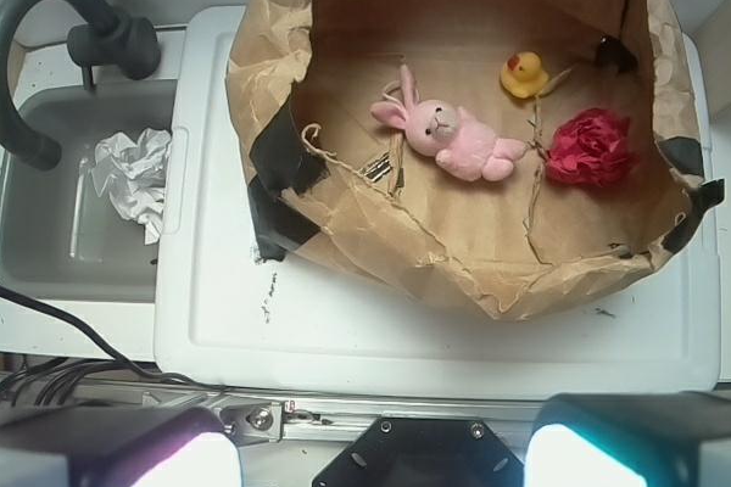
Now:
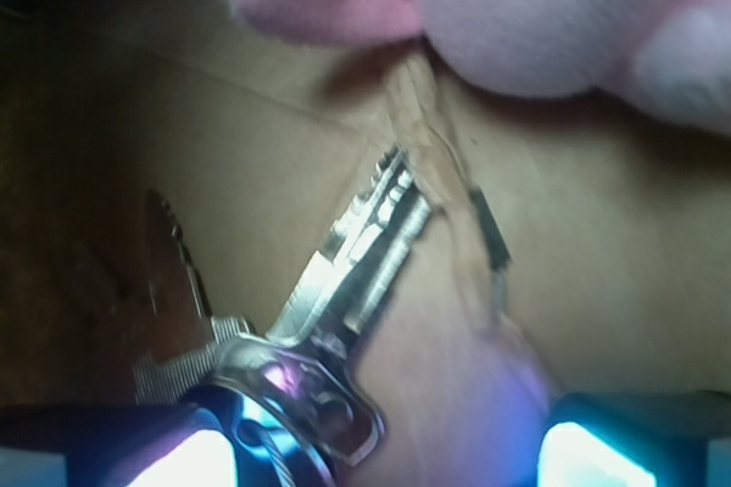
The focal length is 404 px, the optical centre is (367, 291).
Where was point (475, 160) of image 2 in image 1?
[405, 162]
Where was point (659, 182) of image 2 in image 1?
[441, 182]
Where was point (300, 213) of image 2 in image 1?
[359, 158]
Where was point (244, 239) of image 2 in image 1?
[342, 158]
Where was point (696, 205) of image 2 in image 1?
[447, 189]
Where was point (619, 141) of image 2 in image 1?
[436, 170]
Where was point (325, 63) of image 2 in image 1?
[379, 124]
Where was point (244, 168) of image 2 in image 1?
[348, 140]
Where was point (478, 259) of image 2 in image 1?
[397, 183]
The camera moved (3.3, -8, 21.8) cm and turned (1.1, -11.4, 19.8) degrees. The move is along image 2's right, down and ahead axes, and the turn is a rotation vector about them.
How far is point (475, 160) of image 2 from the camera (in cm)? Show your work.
Same point in image 1: (405, 162)
Lens distortion: small
With the camera's turn undone = (405, 162) rotated by (-1.1, 11.4, -19.8) degrees = (440, 148)
Disparity in x = 440 - 475 = -35 px
Pixels from centre = 440 - 367 = 73 px
Depth = (focal length * move right - pixels from centre * move ahead) / disparity = (404 * 3.3 - 73 * 21.8) / (-35) = (1333.2 - 1591.4) / (-35) = -258.2 / (-35) = 7.4 cm
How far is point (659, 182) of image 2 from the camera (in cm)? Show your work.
Same point in image 1: (441, 182)
Lens distortion: too large to triangulate
Depth by eye ~ 6.3 cm
